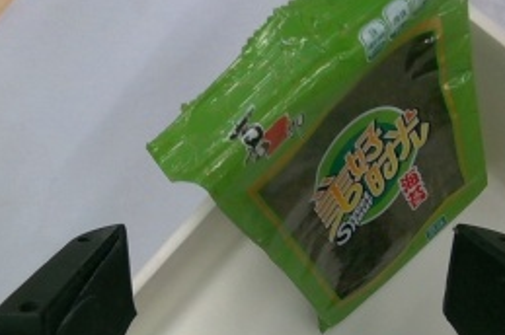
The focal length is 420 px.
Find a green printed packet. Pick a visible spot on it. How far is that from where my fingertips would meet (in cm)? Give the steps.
Where the fingertips would meet: pixel (281, 250), depth ≈ 11.4 cm
Green printed packet: pixel (324, 139), depth ≈ 14.3 cm
Forward = object depth − fingertip depth = 14.3 − 11.4 = 2.9 cm
Right of the fingertips ≈ 1.7 cm
Down from the fingertips ≈ -3.6 cm
Total distance = √(forward² + right² + down²) = √(2.9² + 1.7² + (-3.6)²) = 4.9 cm
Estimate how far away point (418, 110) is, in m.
0.157
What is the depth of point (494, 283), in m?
0.084
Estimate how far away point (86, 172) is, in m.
0.248
